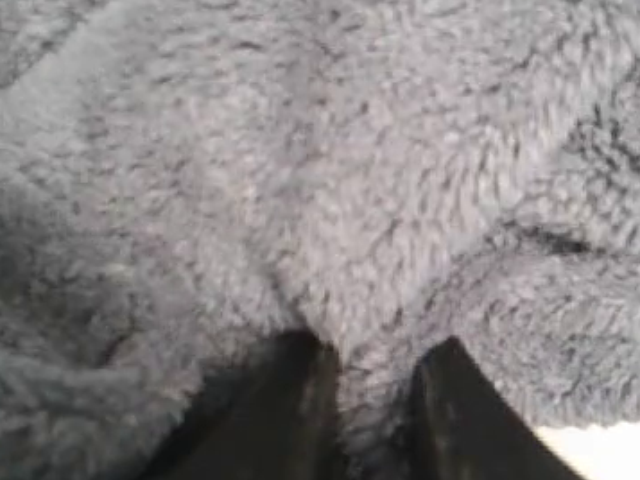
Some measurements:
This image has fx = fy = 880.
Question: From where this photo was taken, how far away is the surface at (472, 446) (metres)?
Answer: 0.085 m.

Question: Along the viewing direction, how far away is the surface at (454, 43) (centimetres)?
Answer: Somewhere near 11.6 cm.

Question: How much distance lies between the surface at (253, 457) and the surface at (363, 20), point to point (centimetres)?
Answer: Roughly 6.2 cm.

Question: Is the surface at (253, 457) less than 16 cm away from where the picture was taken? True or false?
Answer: True.

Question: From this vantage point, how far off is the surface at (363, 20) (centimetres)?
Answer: Roughly 11.8 cm from the viewpoint.

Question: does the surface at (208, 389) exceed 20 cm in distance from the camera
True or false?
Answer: False.

